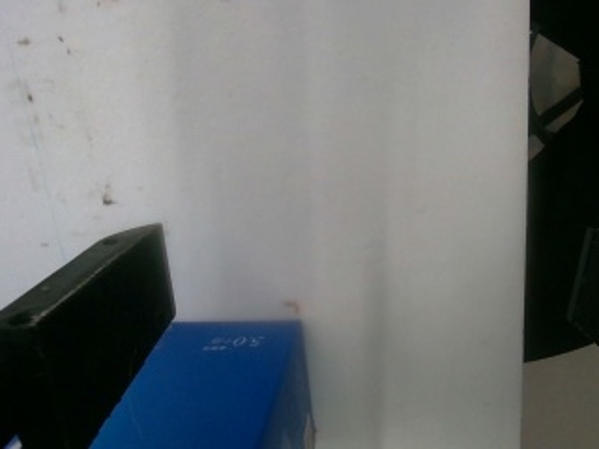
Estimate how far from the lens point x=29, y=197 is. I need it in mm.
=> 276 mm
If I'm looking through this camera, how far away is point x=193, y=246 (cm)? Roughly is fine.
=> 26 cm
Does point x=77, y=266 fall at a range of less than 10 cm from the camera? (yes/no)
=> Yes
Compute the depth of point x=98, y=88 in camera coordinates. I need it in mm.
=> 250 mm
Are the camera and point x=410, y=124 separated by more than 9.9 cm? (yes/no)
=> Yes
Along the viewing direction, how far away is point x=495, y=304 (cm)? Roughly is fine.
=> 24 cm
